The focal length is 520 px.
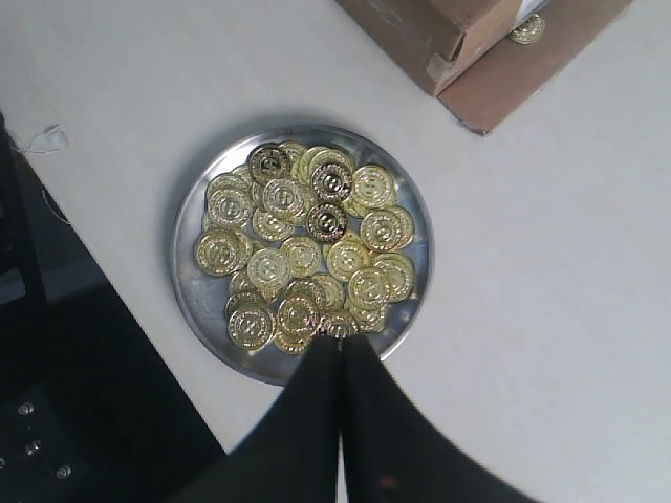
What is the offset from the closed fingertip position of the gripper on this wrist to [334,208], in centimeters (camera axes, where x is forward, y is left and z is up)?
(28.7, 0.1, 5.2)

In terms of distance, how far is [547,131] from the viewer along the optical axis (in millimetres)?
422

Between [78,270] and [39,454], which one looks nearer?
[39,454]

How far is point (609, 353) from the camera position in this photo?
39.9cm

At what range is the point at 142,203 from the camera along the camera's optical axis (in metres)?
0.415

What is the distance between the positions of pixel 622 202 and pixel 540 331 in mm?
123

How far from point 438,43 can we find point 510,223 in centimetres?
15.2

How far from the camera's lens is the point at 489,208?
0.414 m

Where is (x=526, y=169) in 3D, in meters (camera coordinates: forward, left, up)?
(0.418, -0.155, 0.050)

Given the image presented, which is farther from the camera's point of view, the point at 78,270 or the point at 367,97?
the point at 78,270

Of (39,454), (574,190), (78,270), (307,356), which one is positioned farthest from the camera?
(78,270)

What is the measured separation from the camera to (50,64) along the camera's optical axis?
429 mm

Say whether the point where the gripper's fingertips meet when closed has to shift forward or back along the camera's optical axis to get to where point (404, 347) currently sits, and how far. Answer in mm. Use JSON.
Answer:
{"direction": "forward", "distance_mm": 280}

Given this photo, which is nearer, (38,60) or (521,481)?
(521,481)

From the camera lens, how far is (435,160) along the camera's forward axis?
0.419 meters

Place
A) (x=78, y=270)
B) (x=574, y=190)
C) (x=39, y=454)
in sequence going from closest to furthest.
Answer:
(x=39, y=454), (x=574, y=190), (x=78, y=270)

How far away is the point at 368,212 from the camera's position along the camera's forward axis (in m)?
0.409

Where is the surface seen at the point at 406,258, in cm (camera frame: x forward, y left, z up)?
(40.1, -5.6, -2.1)

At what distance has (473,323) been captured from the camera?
402mm

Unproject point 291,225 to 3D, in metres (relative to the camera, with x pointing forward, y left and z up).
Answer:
(0.411, 0.033, 0.004)

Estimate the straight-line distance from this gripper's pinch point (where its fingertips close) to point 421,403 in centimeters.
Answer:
29.8

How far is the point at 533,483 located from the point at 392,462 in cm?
38.1

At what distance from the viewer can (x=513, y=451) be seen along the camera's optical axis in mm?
390

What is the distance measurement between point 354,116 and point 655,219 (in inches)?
9.93

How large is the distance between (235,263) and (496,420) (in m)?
0.231

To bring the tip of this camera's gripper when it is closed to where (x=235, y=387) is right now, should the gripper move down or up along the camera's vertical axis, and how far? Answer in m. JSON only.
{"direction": "down", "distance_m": 0.085}

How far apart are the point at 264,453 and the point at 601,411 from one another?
399 millimetres
